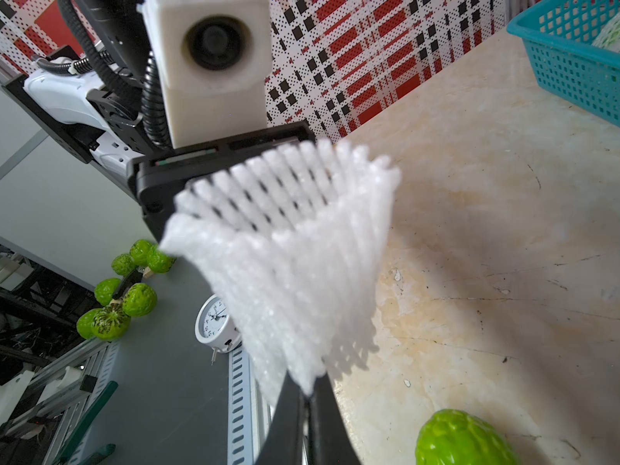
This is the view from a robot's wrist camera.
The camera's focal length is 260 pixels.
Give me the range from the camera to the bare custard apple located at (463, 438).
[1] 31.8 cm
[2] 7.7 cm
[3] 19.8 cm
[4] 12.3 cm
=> 3
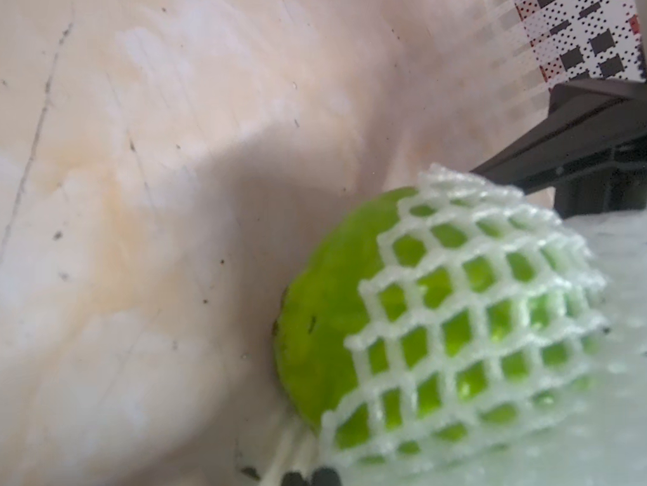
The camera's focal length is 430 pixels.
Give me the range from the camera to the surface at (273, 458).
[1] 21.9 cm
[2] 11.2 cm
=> 2
